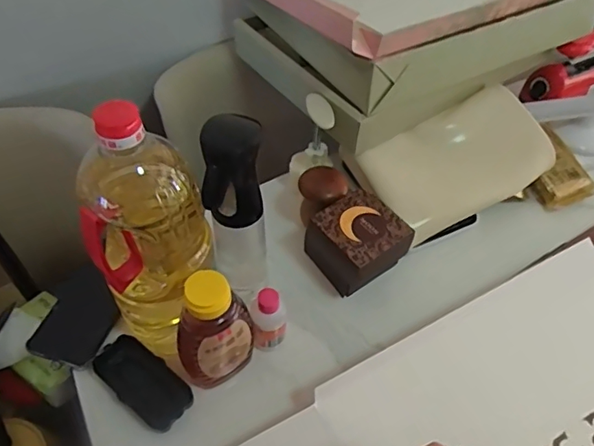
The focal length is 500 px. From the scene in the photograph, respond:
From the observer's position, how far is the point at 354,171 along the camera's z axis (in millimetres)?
709

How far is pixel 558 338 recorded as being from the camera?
537 millimetres

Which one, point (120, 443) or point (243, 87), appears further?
point (243, 87)

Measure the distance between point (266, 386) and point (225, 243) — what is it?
0.527 ft

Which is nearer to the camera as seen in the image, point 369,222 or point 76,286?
point 369,222

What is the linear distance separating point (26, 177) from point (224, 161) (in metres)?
0.472

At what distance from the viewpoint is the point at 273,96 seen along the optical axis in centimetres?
84.9

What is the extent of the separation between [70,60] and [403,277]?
550 millimetres

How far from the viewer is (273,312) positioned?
502 mm

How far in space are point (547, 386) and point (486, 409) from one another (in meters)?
0.072

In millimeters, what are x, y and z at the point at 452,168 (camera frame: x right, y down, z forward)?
(206, -73, 659)

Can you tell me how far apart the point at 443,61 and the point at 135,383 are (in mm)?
511

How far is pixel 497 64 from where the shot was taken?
66.9 centimetres

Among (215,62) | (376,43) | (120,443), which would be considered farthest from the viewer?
(215,62)

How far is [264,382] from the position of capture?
1.773 ft

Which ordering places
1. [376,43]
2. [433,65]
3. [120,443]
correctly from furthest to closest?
[433,65]
[376,43]
[120,443]

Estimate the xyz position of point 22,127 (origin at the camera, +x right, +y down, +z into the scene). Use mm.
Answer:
(-387, -135, 700)

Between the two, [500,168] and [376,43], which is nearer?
[376,43]

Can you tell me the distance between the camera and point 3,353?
690mm

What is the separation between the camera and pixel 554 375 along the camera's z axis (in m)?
0.518

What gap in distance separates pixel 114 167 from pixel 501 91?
50.1 centimetres

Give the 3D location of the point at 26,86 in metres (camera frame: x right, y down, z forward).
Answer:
(-0.384, -0.193, 0.704)

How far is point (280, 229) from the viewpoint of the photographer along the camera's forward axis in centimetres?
66.7
